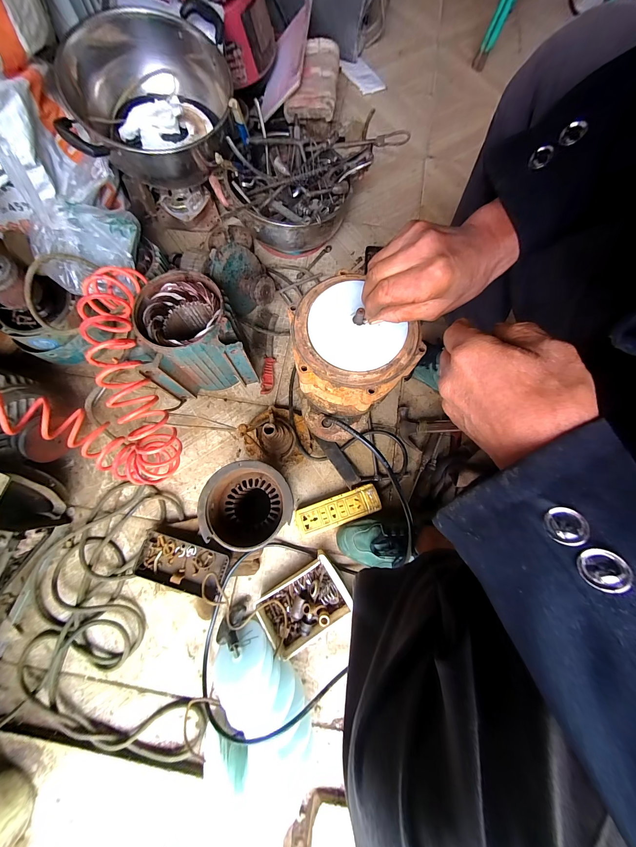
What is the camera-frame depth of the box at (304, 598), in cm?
54.7
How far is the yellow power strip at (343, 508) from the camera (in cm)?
60.2
